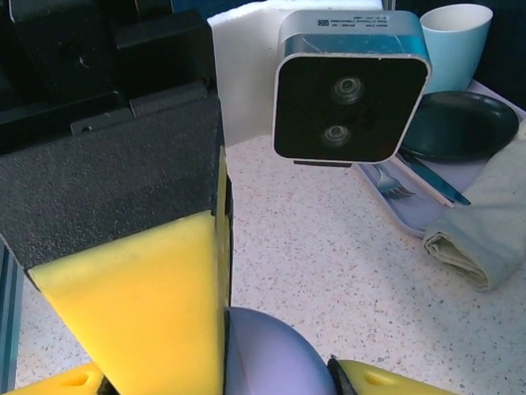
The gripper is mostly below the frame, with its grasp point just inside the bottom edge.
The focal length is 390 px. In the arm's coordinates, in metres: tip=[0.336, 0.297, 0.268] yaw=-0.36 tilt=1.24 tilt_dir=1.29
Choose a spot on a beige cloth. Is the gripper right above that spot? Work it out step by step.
Beige cloth: pixel (484, 238)
Going straight down, the gripper lands at: (225, 382)
Gap right in the image ≈ 0.202 m
Gap up in the image ≈ 0.215 m
Image right, in the arm's axes = (cos(yaw), sin(yaw)) = (cos(-0.36), sin(-0.36)) = (0.936, -0.352)
Image up, in the arm's axes = (-sin(yaw), cos(yaw)) = (0.352, 0.936)
Move = gap right · image right + gap up · image up = 0.202 · (0.936, -0.352) + 0.215 · (0.352, 0.936) = (0.265, 0.130) m
Goal = tip + move = (0.336, 0.297) + (0.265, 0.130) = (0.601, 0.427) m
Length of the move = √(0.265² + 0.130²) = 0.295 m
Lined up (within 0.02 m)? 0.295 ≥ 0.02, so no
